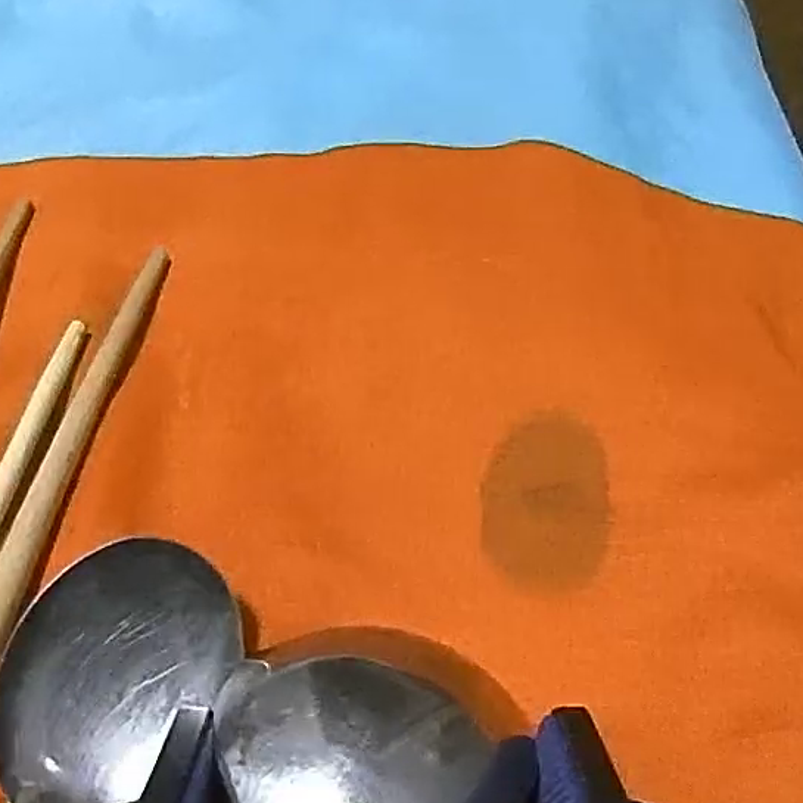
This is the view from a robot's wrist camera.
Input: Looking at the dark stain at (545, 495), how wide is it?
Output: roughly 2.1 cm
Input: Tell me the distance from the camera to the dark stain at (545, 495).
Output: Around 14.0 cm.
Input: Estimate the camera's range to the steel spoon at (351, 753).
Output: Maybe 10.4 cm.
